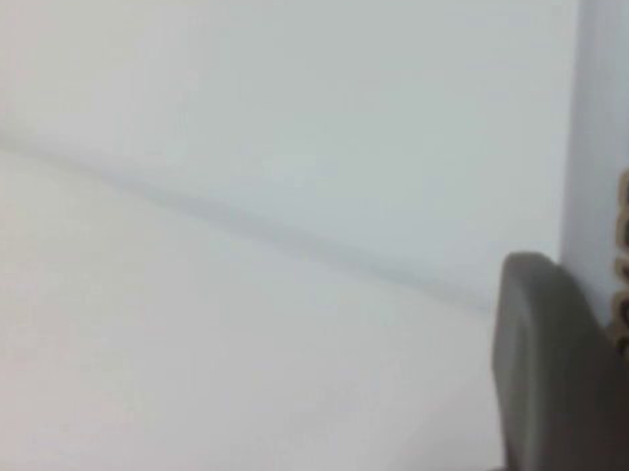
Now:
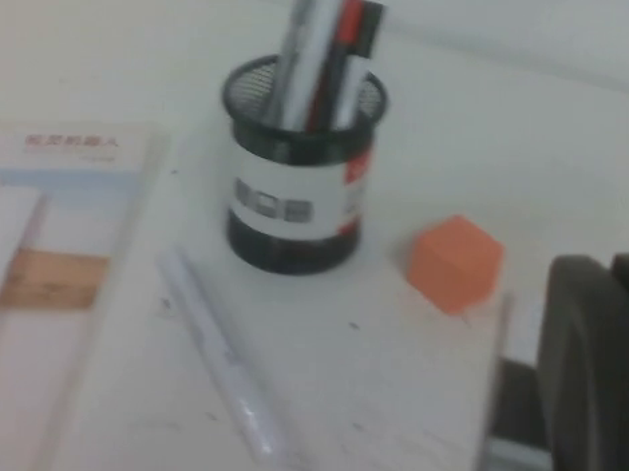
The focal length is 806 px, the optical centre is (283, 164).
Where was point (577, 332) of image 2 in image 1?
on the gripper
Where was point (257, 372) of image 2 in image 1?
out of view
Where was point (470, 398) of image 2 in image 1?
out of view
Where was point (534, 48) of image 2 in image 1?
out of view
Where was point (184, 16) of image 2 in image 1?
[339, 309]
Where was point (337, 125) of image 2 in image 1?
out of view
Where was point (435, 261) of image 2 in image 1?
out of view
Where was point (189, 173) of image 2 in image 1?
out of view
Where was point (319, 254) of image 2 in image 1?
out of view
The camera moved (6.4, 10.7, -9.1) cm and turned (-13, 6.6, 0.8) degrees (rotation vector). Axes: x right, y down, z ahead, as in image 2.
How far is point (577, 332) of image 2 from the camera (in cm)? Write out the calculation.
Same point in image 1: it moves with the camera, so can't triangulate
Estimated depth ≈ 10.1 cm
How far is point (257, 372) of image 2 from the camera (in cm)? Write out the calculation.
Same point in image 1: out of view, so can't triangulate
Estimated depth ≈ 41.3 cm
